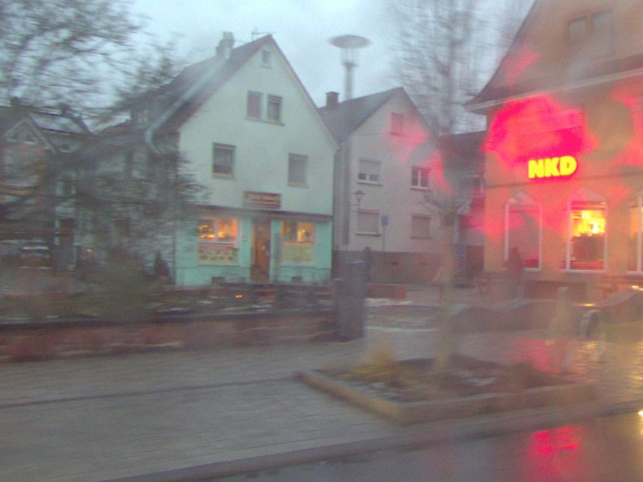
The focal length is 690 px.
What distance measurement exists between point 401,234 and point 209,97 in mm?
12937

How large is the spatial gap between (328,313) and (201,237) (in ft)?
64.8

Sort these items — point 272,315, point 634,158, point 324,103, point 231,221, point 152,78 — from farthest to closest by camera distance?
point 324,103
point 231,221
point 634,158
point 152,78
point 272,315

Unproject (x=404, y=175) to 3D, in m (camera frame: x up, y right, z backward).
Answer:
(3.41, 4.46, -37.16)

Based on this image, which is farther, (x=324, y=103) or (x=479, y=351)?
(x=324, y=103)

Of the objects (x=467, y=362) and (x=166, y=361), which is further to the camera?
(x=166, y=361)

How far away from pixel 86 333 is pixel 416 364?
427 cm

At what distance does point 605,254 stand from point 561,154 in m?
3.77

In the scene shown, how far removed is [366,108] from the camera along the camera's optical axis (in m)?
35.4

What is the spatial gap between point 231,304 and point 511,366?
16.8ft

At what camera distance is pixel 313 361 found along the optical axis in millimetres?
8614

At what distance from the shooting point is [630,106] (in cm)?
2259

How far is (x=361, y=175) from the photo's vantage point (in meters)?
35.5

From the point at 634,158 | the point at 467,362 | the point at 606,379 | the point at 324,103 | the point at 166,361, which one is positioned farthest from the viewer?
the point at 324,103

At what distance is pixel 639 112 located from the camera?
84.5 ft

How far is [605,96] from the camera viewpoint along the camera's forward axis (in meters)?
23.2

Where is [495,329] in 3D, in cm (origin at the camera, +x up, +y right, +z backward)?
(-149, 306, -1205)

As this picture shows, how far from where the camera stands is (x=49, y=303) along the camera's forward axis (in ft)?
36.8

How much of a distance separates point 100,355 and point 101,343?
0.90 ft

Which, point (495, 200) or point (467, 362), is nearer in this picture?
point (467, 362)

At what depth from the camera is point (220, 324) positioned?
9906 millimetres

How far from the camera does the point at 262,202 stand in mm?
31360

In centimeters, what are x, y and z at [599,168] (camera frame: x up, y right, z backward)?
(237, 949, -2326)
